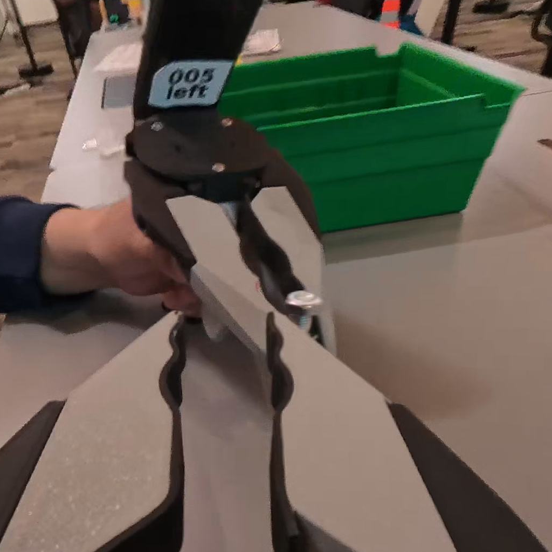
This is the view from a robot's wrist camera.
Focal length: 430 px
> Give the depth of the surface at 501,178 relative to the camera. [inches] A rough figure will do.
20
> What is the true 3D distance from the surface at 231,463 to the surface at 267,112 in inches? A rough figure will do.
17
> Give me the range from the camera to the surface at 201,268. [inches] A rough figure will do.
8
> Need the camera-distance difference: the surface at 8,261 minus the surface at 90,499. [inches] A rough figure will do.
10
> So how far away from us is the surface at 211,517 in this picture in inches? A rough figure will do.
8
